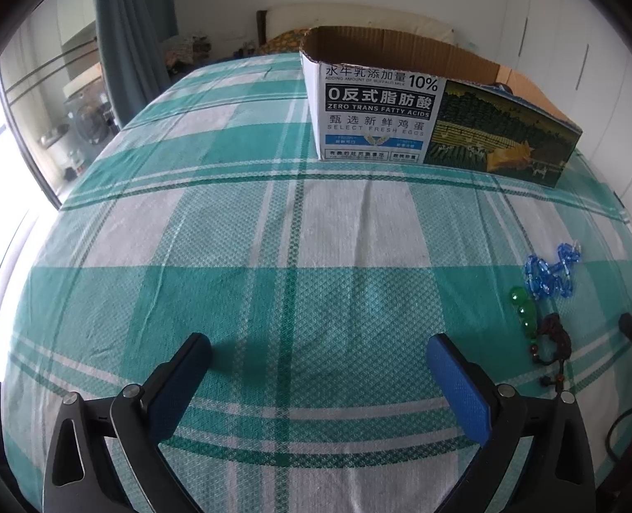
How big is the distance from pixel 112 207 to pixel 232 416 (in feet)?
0.660

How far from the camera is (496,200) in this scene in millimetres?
170

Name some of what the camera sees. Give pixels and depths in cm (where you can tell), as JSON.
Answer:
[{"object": "green bead pendant", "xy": [522, 309], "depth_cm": 10.9}, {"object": "blue bead bracelet", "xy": [547, 275]}, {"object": "teal curtain", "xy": [131, 40]}, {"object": "green-and-white checked bedsheet", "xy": [246, 221], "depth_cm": 15.5}, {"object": "open cardboard box", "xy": [424, 114], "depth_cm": 15.1}]

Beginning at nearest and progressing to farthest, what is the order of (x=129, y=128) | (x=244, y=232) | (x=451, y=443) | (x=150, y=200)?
(x=451, y=443) < (x=244, y=232) < (x=150, y=200) < (x=129, y=128)

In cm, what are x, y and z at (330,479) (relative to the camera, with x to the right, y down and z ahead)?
(0.6, 9.1, 7.4)

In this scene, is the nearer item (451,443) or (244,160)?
(451,443)

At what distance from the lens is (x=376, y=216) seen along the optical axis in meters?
0.156

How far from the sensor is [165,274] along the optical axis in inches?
5.19

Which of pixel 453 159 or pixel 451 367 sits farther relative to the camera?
pixel 453 159

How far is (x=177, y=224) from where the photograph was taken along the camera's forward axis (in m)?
0.155

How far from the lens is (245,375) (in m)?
0.102

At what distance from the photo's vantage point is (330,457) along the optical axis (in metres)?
0.081

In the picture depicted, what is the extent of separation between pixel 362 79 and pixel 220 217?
130mm

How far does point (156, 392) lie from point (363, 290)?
4.03 inches

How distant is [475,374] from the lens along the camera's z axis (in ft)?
0.230

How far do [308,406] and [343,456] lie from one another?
1.07 inches

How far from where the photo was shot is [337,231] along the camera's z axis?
149mm

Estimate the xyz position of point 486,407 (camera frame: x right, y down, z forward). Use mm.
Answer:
(51, 45, 54)
